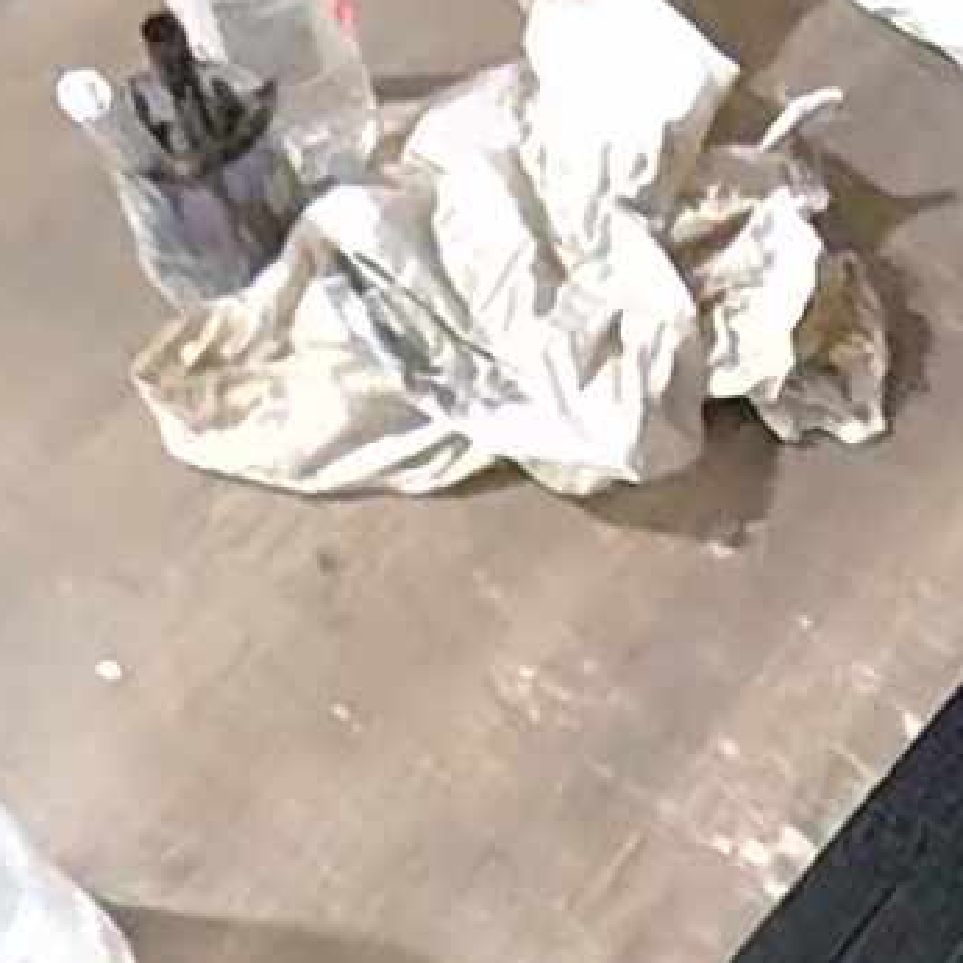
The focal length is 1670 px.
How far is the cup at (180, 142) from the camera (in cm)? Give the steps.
Edges: (144, 19), (270, 265)
Real size: about 9.6 cm
Size in pixels = sqrt((270 - 144)^2 + (265 - 19)^2) = 276 px
Distance from the camera = focal length * real size / size in pixels = 1670 * 9.6 / 276 = 58.1 cm
